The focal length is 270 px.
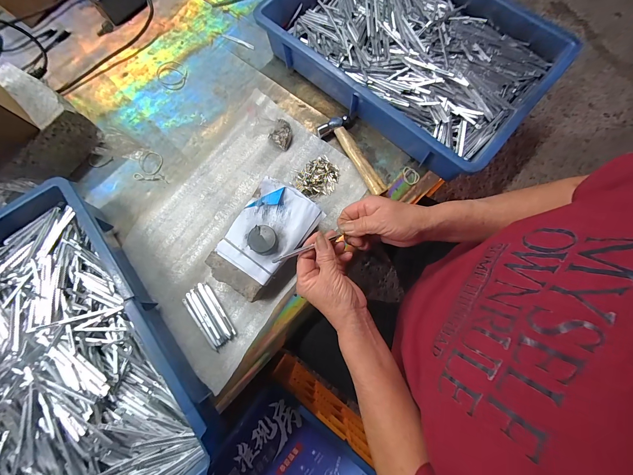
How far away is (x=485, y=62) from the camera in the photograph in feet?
1.379

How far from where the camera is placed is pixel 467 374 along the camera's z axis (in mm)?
219

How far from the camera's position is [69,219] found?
1.256ft

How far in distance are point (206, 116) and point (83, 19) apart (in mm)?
326

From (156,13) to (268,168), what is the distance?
39.9 centimetres

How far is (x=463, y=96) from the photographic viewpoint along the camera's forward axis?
0.418 metres

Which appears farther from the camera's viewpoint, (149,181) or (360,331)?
(149,181)

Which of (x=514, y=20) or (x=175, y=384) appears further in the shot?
(x=514, y=20)

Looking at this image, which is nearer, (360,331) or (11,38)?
(360,331)

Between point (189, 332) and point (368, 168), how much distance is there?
0.367 m

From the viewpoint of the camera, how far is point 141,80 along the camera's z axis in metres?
0.490

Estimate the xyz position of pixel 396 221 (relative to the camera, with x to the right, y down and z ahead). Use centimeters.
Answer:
(9.1, -1.8, 30.8)

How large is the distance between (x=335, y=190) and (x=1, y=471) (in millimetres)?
526

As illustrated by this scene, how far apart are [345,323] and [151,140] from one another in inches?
17.40

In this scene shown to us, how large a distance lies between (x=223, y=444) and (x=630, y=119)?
5.281 feet

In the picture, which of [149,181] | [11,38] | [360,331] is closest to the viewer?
[360,331]

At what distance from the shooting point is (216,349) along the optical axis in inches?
15.05

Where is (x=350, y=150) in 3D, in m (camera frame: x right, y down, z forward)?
(0.055, -0.144, 0.445)

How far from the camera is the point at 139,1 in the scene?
0.498m

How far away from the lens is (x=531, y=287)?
0.708 ft

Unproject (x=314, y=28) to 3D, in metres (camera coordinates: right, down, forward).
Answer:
(-0.003, -0.366, 0.473)

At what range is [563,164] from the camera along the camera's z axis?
953mm

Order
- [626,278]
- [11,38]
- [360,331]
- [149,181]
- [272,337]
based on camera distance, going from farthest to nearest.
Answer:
[11,38] → [149,181] → [272,337] → [360,331] → [626,278]
